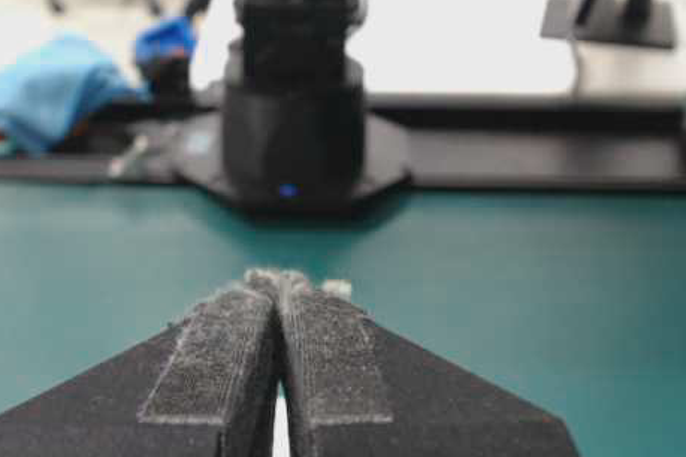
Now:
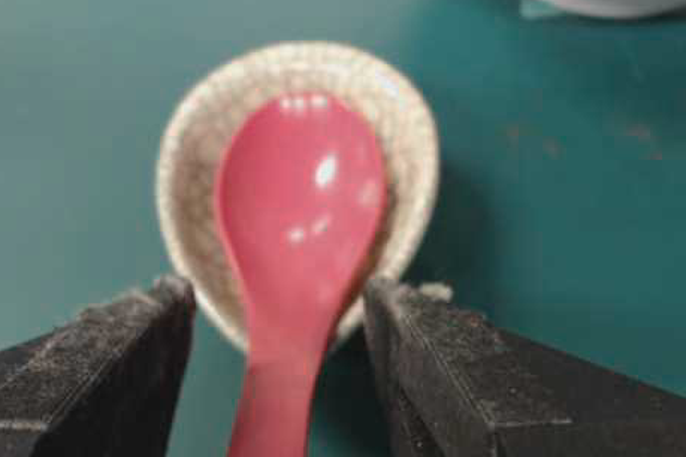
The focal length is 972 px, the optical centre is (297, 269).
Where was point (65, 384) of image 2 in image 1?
on the gripper
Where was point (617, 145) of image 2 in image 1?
out of view
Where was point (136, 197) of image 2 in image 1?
out of view
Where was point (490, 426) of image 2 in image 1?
on the gripper
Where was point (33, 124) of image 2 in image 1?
out of view
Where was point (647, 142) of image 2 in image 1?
out of view
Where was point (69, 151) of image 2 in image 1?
out of view
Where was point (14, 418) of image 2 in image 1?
on the gripper
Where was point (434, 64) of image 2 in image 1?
out of view
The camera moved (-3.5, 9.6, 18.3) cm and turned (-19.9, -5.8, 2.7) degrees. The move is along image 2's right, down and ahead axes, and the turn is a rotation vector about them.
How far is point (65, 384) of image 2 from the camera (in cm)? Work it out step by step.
Match in image 1: it moves with the camera, so can't triangulate
Estimated depth: about 10.1 cm
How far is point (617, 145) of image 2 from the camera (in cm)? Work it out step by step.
Match in image 1: out of view, so can't triangulate
Estimated depth: about 24.7 cm
